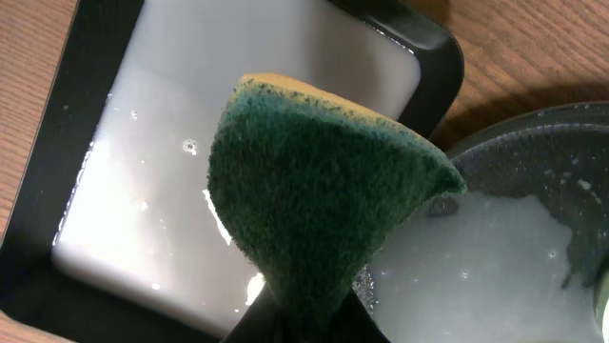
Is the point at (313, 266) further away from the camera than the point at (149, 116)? Nope.
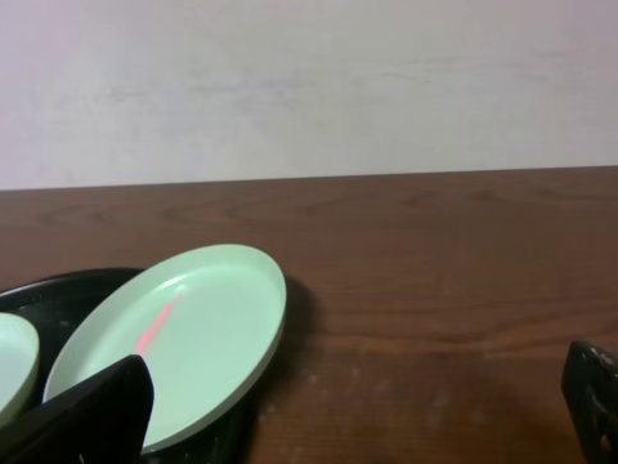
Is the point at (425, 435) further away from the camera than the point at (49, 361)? Nope.
